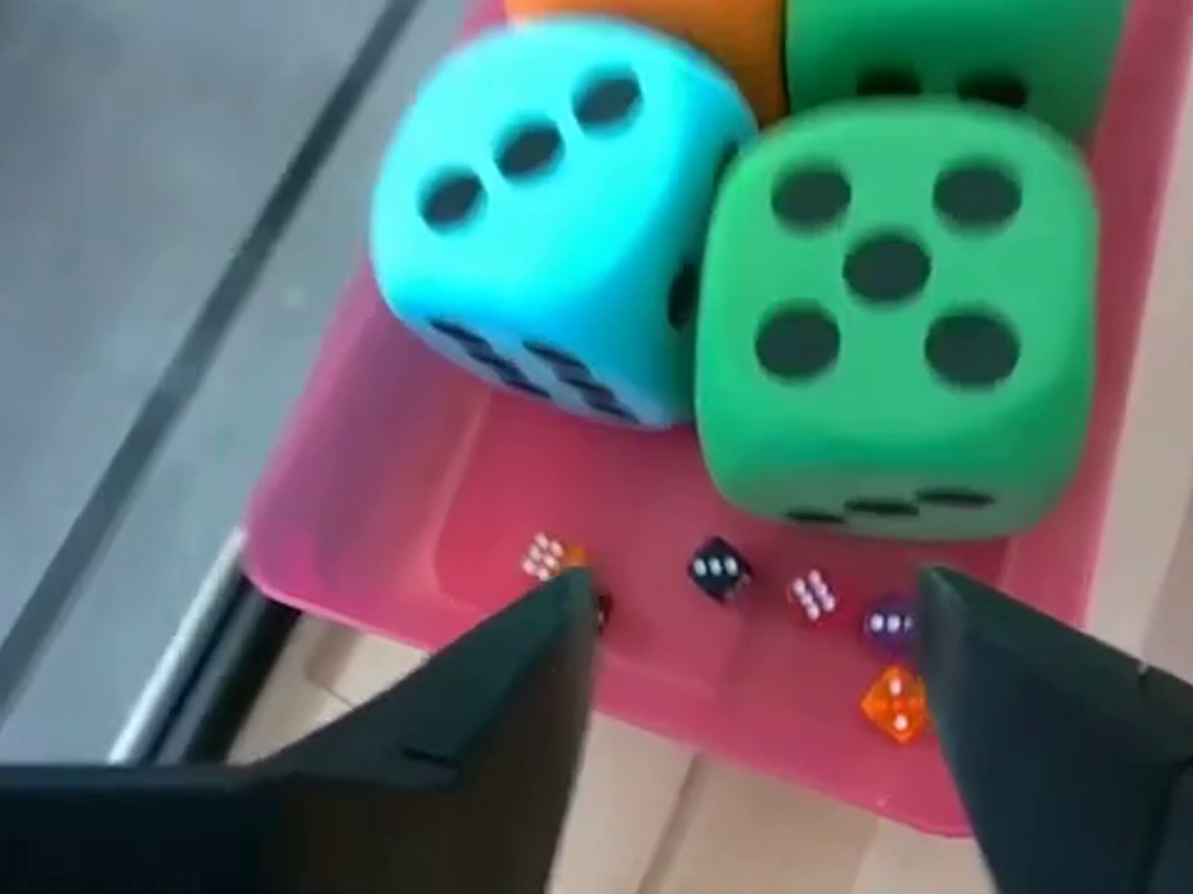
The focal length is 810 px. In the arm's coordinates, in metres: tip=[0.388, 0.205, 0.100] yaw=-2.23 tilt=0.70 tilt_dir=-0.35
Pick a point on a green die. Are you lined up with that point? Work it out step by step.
Green die: pixel (895, 326)
Where the gripper would land if lowered straight down: (830, 656)
Offset right in the image ≈ 0.022 m
Offset up in the image ≈ 0.055 m
Image right, in the arm's axes = (cos(yaw), sin(yaw)) = (cos(-2.23), sin(-2.23)) = (-0.612, -0.790)
Image up, in the arm's axes = (-sin(yaw), cos(yaw)) = (0.790, -0.612)
Move = offset right × image right + offset up × image up = 0.022 × (-0.612, -0.790) + 0.055 × (0.790, -0.612) = (0.030, -0.051) m
New position = tip + move = (0.388, 0.205) + (0.030, -0.051) = (0.418, 0.154) m
Length of the move = √(0.030² + (-0.051)²) = 0.059 m
Lined up (within 0.02 m)? 0.059 ≥ 0.02, so no
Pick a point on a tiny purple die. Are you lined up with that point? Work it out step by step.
Tiny purple die: pixel (891, 617)
Where the gripper would land if lowered straight down: (830, 656)
Offset right in the image ≈ 0.017 m
Offset up in the image ≈ 0.009 m
Image right, in the arm's axes = (cos(yaw), sin(yaw)) = (cos(-2.23), sin(-2.23)) = (-0.612, -0.790)
Image up, in the arm's axes = (-sin(yaw), cos(yaw)) = (0.790, -0.612)
Move = offset right × image right + offset up × image up = 0.017 × (-0.612, -0.790) + 0.009 × (0.790, -0.612) = (-0.003, -0.019) m
New position = tip + move = (0.388, 0.205) + (-0.003, -0.019) = (0.385, 0.186) m
Length of the move = √((-0.003)² + (-0.019)²) = 0.019 m
Lined up (within 0.02 m)? 0.019 < 0.02, so yes
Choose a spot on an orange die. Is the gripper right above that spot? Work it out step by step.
Orange die: pixel (895, 696)
Where the gripper would land if lowered straight down: (830, 656)
Offset right in the image ≈ 0.016 m
Offset up in the image ≈ -0.011 m
Image right, in the arm's axes = (cos(yaw), sin(yaw)) = (cos(-2.23), sin(-2.23)) = (-0.612, -0.790)
Image up, in the arm's axes = (-sin(yaw), cos(yaw)) = (0.790, -0.612)
Move = offset right × image right + offset up × image up = 0.016 × (-0.612, -0.790) + (-0.011) × (0.790, -0.612) = (-0.018, -0.006) m
New position = tip + move = (0.388, 0.205) + (-0.018, -0.006) = (0.370, 0.199) m
Length of the move = √((-0.018)² + (-0.006)²) = 0.019 m
Lined up (within 0.02 m)? 0.019 < 0.02, so yes
